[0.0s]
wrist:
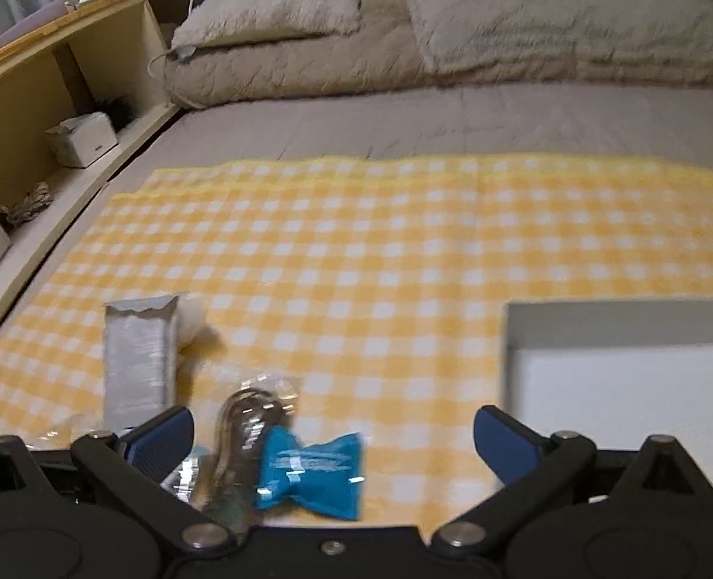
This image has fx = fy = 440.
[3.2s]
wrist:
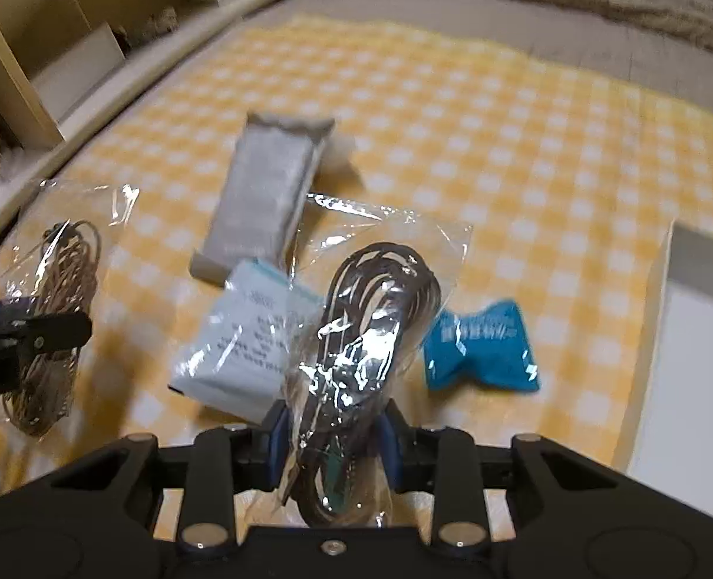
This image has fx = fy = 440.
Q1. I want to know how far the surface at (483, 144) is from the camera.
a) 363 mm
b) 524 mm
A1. a)

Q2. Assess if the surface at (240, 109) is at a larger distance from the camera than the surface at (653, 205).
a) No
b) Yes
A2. b)

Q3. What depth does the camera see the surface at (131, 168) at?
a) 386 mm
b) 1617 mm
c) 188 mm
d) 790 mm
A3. a)

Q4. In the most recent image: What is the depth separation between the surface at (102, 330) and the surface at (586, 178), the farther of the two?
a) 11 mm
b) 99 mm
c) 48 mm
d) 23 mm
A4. c)

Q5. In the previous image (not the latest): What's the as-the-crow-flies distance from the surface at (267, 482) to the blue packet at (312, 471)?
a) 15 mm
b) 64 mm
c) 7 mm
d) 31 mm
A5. d)

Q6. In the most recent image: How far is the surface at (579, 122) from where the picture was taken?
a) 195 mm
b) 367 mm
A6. b)

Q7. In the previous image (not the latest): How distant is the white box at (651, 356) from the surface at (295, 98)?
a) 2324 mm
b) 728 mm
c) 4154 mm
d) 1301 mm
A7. b)

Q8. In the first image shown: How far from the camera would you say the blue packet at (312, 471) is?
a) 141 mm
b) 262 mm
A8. b)

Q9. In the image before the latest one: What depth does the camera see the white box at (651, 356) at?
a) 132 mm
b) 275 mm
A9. b)

